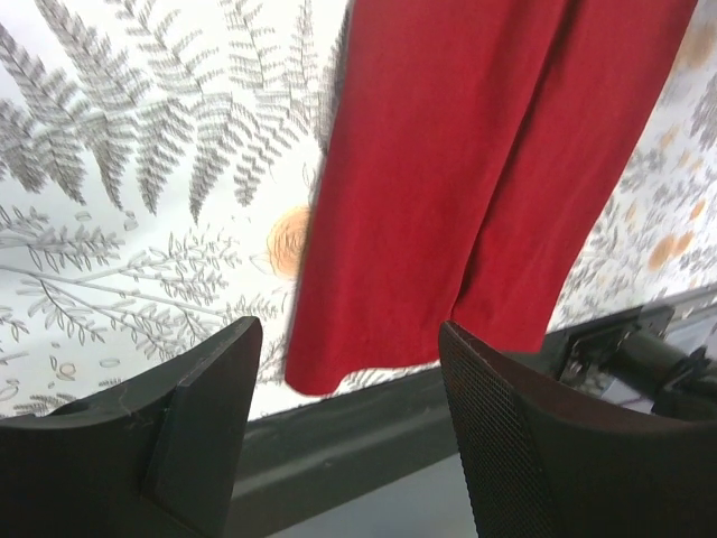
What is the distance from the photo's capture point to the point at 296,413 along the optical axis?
281mm

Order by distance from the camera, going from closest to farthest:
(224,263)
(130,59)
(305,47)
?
(130,59) < (305,47) < (224,263)

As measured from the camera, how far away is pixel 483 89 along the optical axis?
221 millimetres

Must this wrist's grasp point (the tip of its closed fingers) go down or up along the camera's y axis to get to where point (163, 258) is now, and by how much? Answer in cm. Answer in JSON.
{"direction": "up", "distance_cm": 2.4}

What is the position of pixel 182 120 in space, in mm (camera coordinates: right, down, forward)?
(-65, -59, 169)

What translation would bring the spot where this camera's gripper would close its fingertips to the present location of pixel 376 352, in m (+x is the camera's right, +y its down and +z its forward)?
(0.019, 0.032, 0.129)

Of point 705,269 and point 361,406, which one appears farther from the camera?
point 705,269

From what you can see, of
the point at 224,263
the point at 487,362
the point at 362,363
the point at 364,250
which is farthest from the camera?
the point at 362,363

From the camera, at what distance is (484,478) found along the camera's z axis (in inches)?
3.73

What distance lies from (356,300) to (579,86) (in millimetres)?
183

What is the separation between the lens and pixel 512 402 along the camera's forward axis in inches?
3.10

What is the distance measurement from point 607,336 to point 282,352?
0.37m

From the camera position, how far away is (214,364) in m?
0.10

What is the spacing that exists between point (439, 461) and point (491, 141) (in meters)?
0.30

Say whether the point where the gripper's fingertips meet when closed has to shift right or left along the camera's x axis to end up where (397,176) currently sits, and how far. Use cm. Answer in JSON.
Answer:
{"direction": "right", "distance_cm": 2.5}

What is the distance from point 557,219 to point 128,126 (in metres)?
0.27

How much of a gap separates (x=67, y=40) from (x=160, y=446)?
0.454 feet

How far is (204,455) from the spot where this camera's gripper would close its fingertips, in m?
0.07

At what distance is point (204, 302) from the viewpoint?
8.30 inches

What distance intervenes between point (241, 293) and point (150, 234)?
0.05m

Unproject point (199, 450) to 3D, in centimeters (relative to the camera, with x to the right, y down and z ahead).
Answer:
(-3.2, 3.7, 9.2)

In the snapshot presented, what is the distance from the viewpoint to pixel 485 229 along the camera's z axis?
0.28 m

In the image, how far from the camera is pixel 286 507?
323 mm

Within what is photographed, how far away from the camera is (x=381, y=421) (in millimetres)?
333

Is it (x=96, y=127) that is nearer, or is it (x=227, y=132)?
(x=96, y=127)

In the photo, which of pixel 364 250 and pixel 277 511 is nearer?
pixel 364 250

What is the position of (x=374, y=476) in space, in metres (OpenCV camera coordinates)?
(0.021, 0.170, 0.365)
